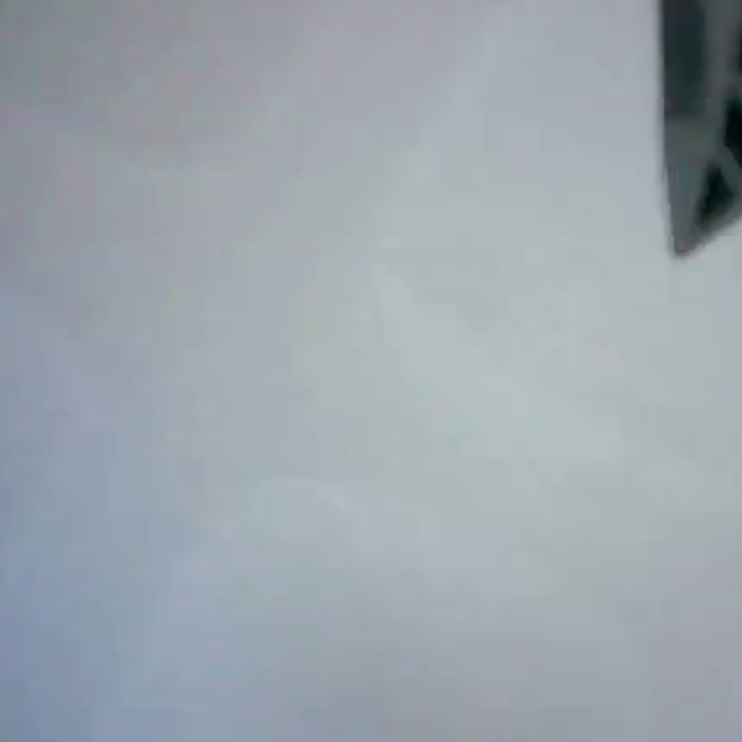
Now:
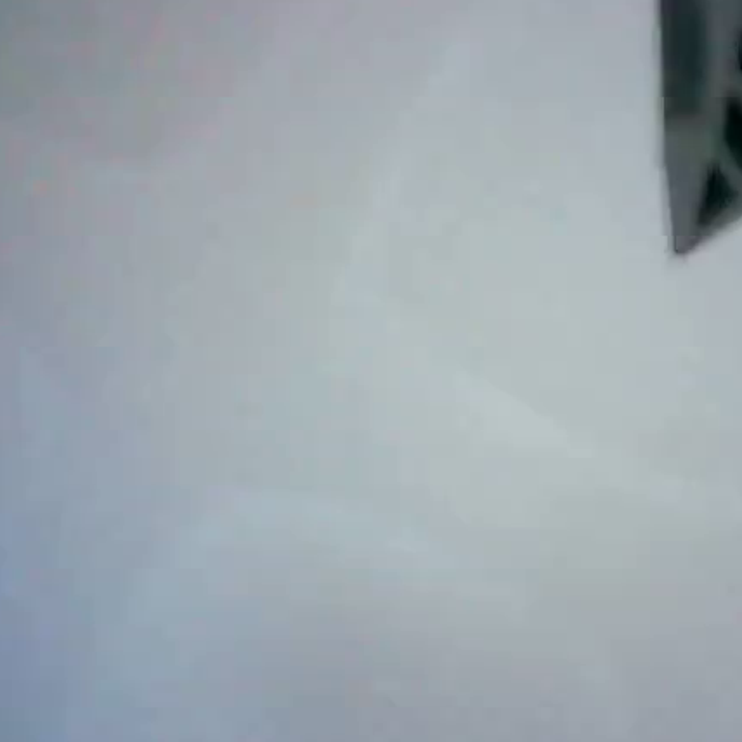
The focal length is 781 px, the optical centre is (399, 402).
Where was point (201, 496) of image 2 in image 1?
[209, 514]
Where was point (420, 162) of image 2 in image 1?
[421, 191]
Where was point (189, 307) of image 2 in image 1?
[198, 331]
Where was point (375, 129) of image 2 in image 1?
[378, 160]
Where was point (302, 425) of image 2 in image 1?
[307, 445]
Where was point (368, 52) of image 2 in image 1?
[371, 88]
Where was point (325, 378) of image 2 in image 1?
[329, 399]
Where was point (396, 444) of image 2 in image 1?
[398, 463]
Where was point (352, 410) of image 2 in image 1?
[356, 430]
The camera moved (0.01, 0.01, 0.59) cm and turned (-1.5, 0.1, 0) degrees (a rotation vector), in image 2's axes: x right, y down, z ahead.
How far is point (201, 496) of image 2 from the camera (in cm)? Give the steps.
Same point in image 1: (209, 514)
Lens distortion: small
Without the rotation = (209, 514) rotated by (1.5, -0.1, 0) degrees = (208, 493)
Disparity in x = 208 - 201 = 7 px, too small to triangulate
Depth by eye: about 19.1 cm
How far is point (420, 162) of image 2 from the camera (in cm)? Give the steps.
Same point in image 1: (421, 191)
Lens distortion: small
Without the rotation = (421, 191) rotated by (1.5, -0.1, 0) degrees = (420, 169)
Disparity in y = 169 - 162 = 7 px, too small to triangulate
Depth by eye: about 17.9 cm
